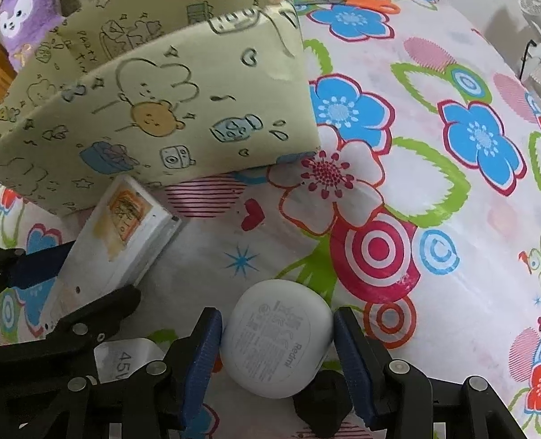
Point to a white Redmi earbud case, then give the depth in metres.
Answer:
(276,341), 0.102 metres

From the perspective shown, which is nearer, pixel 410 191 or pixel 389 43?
pixel 410 191

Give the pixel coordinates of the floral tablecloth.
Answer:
[459, 251]

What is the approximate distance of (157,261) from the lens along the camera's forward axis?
0.16 meters

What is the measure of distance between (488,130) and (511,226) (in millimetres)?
80

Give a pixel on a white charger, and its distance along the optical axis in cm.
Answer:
(122, 363), 10.9 cm

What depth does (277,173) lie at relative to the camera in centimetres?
16.4

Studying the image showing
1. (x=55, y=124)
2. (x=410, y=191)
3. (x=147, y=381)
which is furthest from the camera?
(x=410, y=191)

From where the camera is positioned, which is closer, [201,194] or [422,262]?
[422,262]

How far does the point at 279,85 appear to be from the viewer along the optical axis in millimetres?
100

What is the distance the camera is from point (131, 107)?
96 millimetres

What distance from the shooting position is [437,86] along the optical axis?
17.6cm

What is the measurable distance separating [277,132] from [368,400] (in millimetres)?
115

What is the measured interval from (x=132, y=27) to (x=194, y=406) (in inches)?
10.33

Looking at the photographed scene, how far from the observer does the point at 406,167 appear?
0.507 ft

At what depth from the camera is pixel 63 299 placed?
0.412ft

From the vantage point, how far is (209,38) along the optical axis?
0.251 feet

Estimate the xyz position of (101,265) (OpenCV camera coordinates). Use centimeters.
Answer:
(-9.2, 2.3, 12.9)

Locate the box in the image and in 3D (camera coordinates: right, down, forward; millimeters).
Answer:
(154,116), at (-49, -45, 105)

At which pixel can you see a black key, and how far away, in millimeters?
(324, 404), 112 millimeters

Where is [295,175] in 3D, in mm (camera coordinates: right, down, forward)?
(15, -26, 162)

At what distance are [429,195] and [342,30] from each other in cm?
17.9
